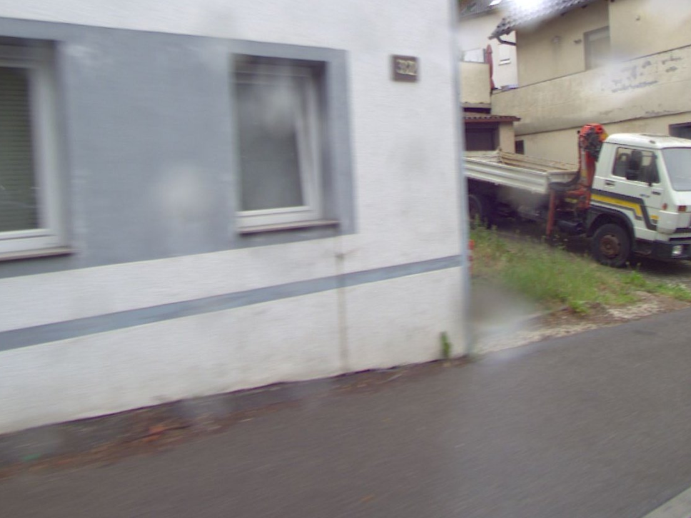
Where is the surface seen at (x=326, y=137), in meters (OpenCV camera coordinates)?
(-0.15, -0.95, 4.92)

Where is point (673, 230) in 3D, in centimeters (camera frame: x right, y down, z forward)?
(538, -45, 1011)

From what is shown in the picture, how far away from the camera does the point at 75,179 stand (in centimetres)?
372

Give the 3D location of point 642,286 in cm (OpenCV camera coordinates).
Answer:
(451, 39, 944)

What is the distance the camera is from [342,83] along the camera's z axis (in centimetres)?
483

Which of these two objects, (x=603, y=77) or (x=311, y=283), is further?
(x=603, y=77)

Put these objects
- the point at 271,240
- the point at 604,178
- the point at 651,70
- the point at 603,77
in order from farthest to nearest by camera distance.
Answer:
the point at 603,77 > the point at 651,70 > the point at 604,178 > the point at 271,240

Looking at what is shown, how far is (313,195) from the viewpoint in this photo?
5055mm

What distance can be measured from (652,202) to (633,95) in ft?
17.9

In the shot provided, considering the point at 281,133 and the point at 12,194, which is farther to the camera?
the point at 281,133

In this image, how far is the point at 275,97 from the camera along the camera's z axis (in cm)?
510

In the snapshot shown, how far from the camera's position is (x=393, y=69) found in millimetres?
5133

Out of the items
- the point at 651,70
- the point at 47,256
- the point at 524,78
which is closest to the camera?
the point at 47,256

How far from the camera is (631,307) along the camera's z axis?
7814 millimetres

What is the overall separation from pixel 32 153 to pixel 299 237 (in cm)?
187

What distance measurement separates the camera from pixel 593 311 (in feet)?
25.0

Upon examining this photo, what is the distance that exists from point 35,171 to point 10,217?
32cm

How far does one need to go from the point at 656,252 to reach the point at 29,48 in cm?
965

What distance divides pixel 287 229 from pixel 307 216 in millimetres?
428

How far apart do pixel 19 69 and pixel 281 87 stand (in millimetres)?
1993

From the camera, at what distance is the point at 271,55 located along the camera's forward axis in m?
4.51

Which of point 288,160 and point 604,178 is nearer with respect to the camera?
point 288,160

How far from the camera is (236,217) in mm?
4600
